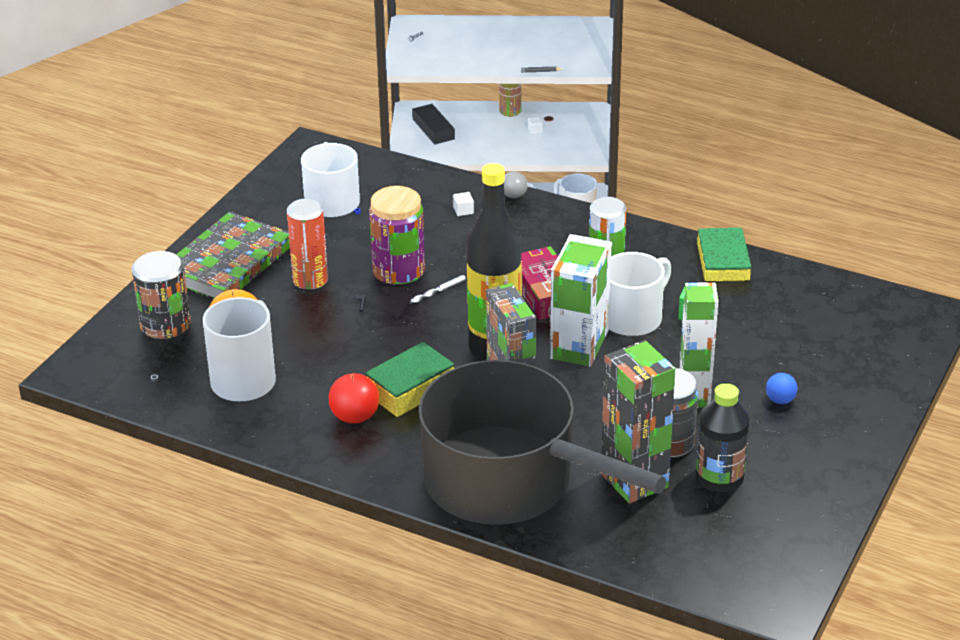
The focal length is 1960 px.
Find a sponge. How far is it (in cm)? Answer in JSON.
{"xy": [408, 377], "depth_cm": 270.7}
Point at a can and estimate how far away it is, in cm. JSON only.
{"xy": [307, 244], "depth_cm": 288.8}
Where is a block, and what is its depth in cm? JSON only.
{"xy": [463, 204], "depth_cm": 308.4}
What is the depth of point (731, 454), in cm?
253.4
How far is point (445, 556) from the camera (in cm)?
379.7
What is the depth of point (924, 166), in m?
4.89
